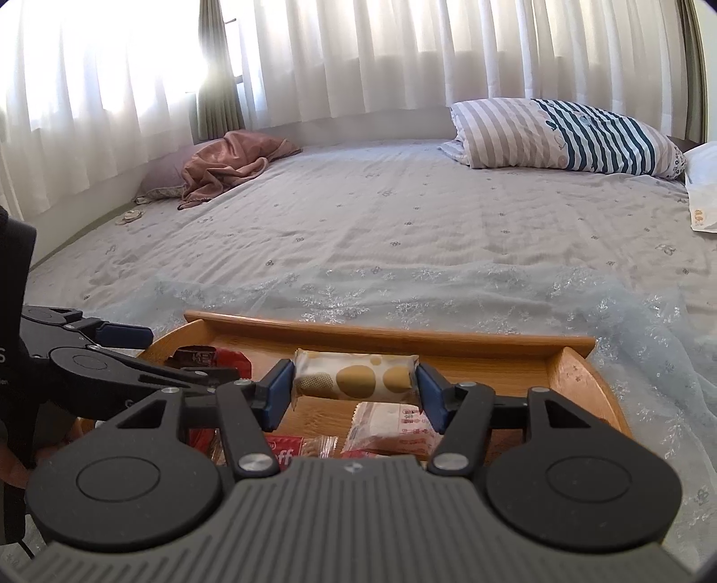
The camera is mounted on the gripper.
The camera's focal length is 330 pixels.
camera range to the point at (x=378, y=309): 31.9 cm
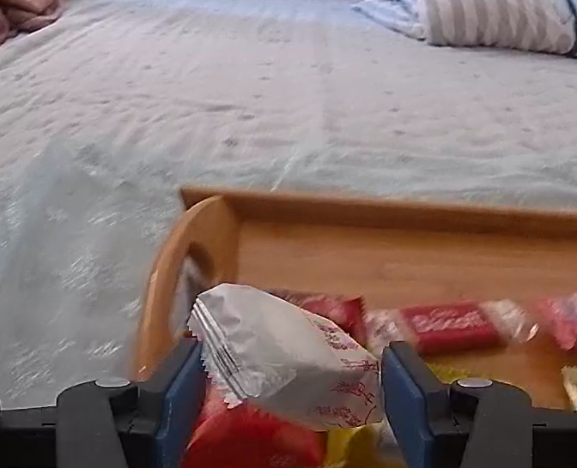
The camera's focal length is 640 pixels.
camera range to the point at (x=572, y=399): 27.0 cm
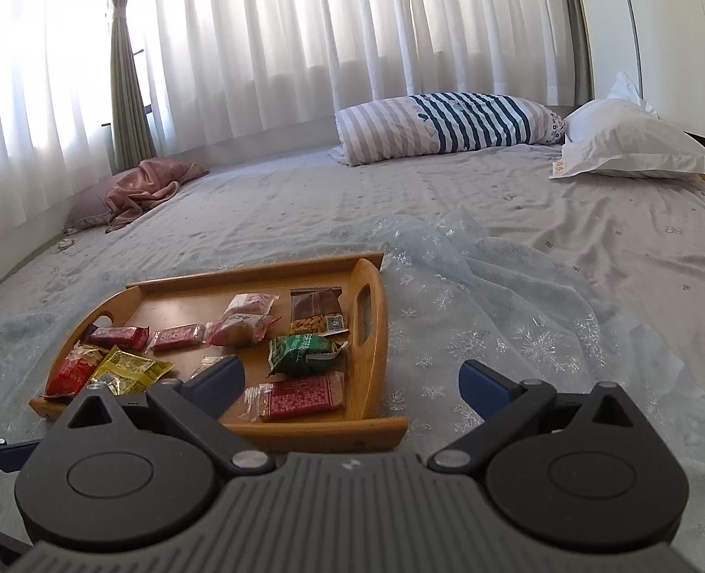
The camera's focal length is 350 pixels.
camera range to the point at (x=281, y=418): 23.3 cm
